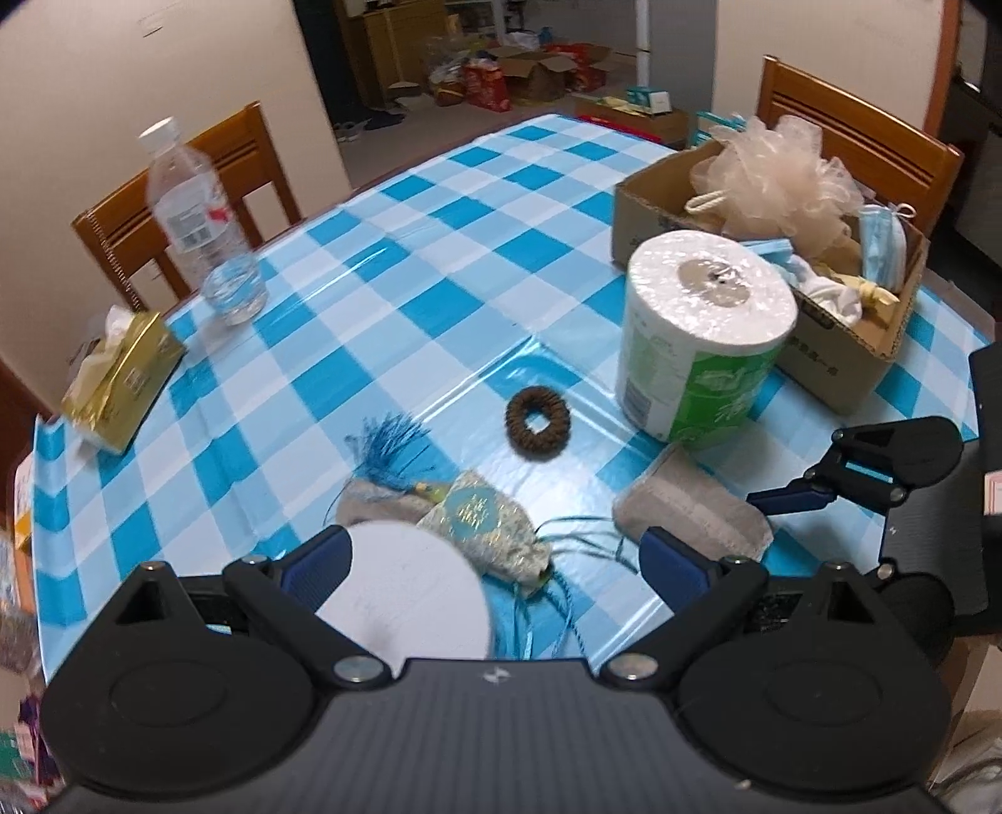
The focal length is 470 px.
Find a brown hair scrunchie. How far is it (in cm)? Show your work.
Pixel: (551, 439)
Edges: (505, 421), (570, 421)
Size in pixels = 570 - 505 = 65 px
Physical size ≈ 4.1 cm
Depth = focal length · physical size / size in pixels = 470 · 4.1 / 65 = 29.6 cm
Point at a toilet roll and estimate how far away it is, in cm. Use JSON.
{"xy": [707, 320], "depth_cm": 21.5}
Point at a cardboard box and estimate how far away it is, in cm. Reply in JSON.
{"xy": [840, 363], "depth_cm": 25.5}
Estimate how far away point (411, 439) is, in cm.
31.5
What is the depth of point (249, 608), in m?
0.072
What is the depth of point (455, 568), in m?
0.192
